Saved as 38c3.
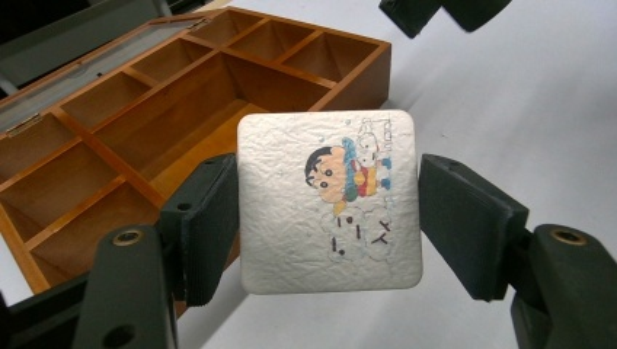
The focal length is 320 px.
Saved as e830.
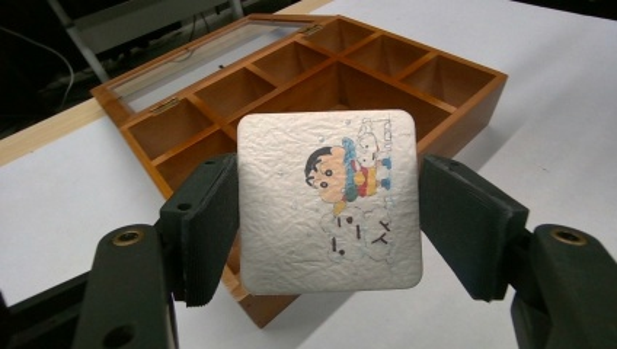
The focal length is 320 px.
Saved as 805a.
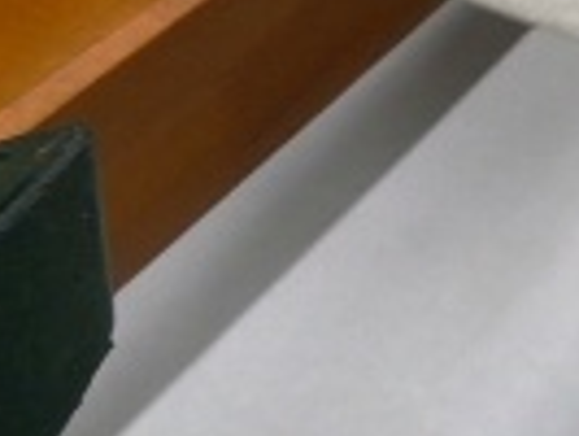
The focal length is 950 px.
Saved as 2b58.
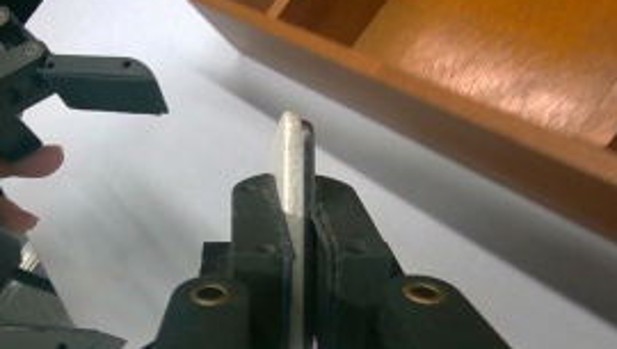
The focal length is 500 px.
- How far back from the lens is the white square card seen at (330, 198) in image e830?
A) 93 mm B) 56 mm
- A)
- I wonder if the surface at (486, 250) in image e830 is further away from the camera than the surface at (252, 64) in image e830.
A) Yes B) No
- B)
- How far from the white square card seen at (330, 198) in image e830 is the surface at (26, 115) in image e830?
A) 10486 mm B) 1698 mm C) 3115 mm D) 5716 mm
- B)
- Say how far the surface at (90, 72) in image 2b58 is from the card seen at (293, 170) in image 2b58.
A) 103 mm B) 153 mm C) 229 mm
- A)
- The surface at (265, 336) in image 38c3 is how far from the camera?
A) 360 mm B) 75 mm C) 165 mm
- C)
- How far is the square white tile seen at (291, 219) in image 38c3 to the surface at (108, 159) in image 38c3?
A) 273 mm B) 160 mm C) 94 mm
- B)
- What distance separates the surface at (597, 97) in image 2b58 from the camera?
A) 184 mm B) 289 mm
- A)
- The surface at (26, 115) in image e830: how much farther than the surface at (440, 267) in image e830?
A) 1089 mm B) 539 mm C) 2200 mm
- A)
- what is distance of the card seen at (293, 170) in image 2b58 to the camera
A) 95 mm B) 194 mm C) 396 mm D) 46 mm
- A)
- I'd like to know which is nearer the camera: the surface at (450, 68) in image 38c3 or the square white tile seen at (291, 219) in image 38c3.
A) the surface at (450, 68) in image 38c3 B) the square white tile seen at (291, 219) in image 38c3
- B)
